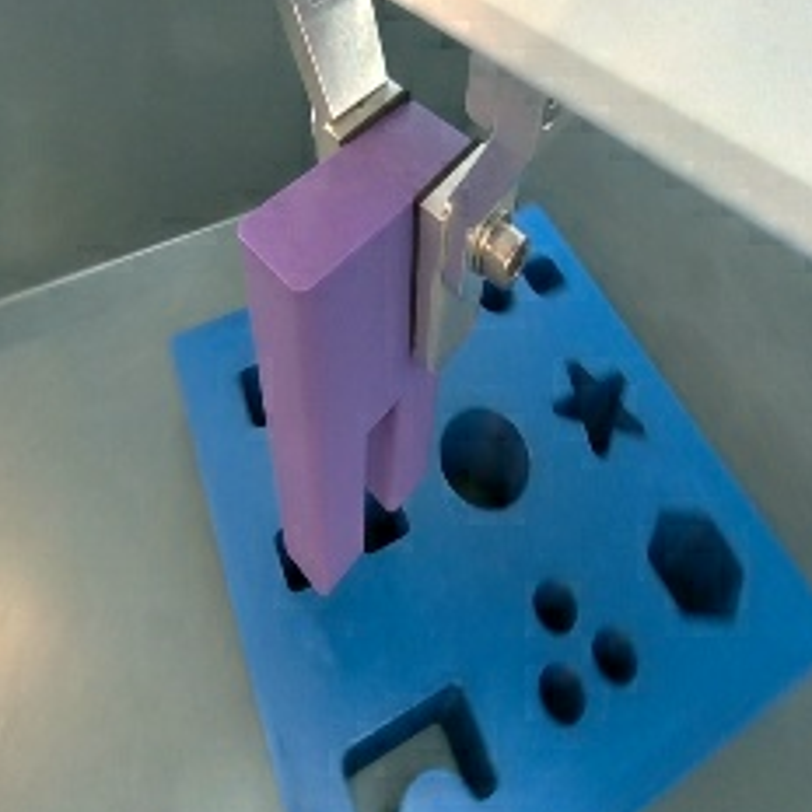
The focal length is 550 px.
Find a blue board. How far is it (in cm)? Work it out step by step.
Pixel: (579, 593)
Edges: (243, 643), (725, 473)
Size in pixels = sqrt((725 - 243)^2 + (643 - 473)^2) = 511 px
Real size: about 22.8 cm
Depth = focal length * real size / size in pixels = 550 * 22.8 / 511 = 24.5 cm
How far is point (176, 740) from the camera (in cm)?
24.0
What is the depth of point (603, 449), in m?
0.27
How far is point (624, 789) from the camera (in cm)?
19.7
